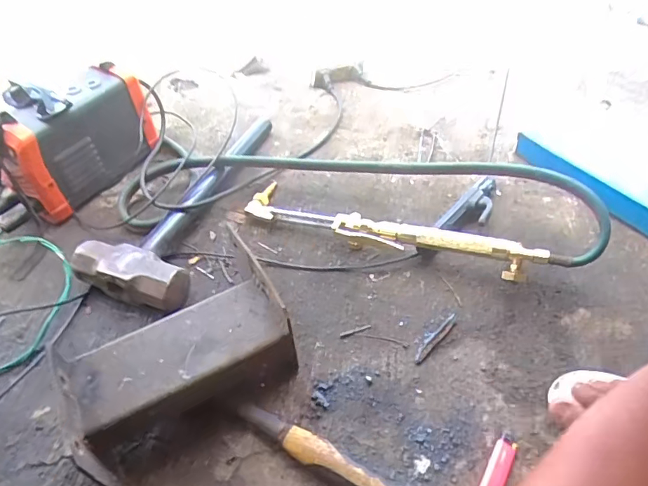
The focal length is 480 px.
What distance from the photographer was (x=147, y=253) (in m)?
0.651

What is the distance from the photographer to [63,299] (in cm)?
64.9

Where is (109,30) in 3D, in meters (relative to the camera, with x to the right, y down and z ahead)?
(-0.533, -0.528, 1.197)

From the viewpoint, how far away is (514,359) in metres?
0.584

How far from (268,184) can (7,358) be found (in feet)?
1.472

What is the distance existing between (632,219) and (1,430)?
0.853 m

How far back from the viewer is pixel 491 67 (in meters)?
0.984

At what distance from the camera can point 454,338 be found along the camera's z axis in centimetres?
60.7

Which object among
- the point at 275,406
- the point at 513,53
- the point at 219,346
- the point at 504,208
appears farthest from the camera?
the point at 513,53

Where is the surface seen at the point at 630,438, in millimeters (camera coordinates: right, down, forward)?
(197, 126, 310)

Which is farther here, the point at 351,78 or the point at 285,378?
the point at 351,78

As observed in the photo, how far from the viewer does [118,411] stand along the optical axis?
1.563ft

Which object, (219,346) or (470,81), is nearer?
(219,346)

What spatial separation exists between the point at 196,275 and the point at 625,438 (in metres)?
0.549

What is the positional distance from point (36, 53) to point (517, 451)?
1.447 meters

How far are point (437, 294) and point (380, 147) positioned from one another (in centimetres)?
32.2

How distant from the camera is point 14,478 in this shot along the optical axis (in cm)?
53.1

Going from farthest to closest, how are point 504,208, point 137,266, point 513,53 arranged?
point 513,53
point 504,208
point 137,266

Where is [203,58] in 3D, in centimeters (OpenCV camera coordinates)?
(-28.8, -44.1, 115.2)

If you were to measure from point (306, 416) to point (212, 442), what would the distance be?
11.0 cm

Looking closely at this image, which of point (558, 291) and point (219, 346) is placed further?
point (558, 291)

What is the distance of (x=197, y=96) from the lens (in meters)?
1.013

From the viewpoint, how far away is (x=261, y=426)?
1.789 feet
